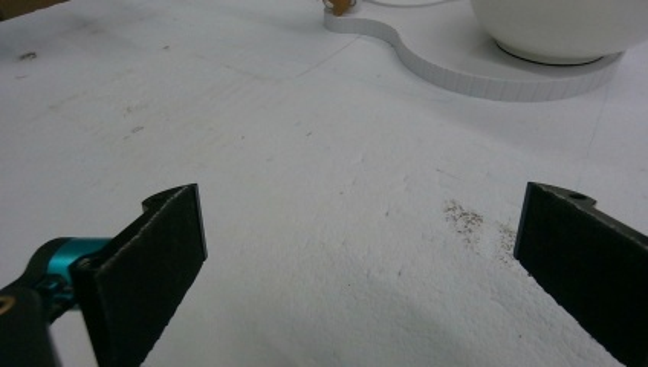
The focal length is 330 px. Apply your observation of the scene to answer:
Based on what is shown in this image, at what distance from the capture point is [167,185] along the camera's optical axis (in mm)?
195

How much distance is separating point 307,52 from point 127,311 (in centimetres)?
28.2

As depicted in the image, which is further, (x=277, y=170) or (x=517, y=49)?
(x=517, y=49)

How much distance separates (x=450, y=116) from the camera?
0.218 meters

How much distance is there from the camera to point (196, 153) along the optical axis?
8.43 inches

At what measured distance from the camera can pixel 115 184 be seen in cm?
20.0

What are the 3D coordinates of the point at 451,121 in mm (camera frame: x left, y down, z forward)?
(-83, -40, 215)

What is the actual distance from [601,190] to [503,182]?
1.80 inches

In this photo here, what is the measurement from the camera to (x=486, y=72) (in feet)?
0.751

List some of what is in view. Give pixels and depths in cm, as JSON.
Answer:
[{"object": "bowl", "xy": [558, 26], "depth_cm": 19.6}]

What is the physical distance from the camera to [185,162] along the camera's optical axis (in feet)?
0.684

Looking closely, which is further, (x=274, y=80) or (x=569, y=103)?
(x=274, y=80)

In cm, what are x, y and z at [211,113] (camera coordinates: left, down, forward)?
(8.3, -5.1, 24.5)

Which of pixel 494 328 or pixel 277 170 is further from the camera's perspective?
pixel 277 170

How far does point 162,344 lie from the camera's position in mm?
131

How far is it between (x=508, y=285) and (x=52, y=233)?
226 mm

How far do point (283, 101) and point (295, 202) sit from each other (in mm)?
101

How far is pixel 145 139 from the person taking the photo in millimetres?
230
